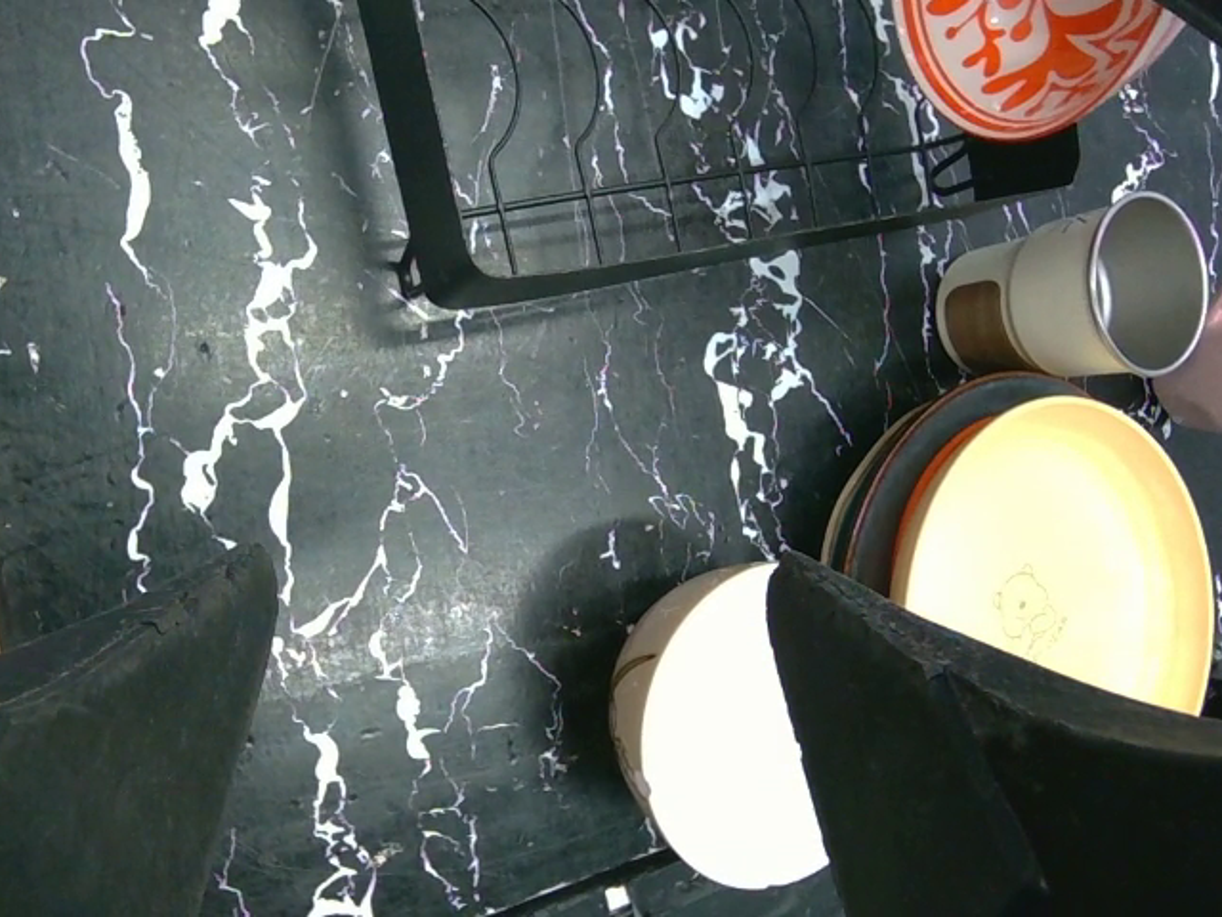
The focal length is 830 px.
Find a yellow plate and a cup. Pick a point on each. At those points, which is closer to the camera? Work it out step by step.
Yellow plate: pixel (1051, 562), depth ≈ 38.3 cm
Cup: pixel (1074, 300), depth ≈ 33.8 cm
Compare the depths: 33.8 < 38.3
Answer: cup
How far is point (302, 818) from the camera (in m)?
0.294
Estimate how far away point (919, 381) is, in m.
0.405
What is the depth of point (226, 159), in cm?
28.1
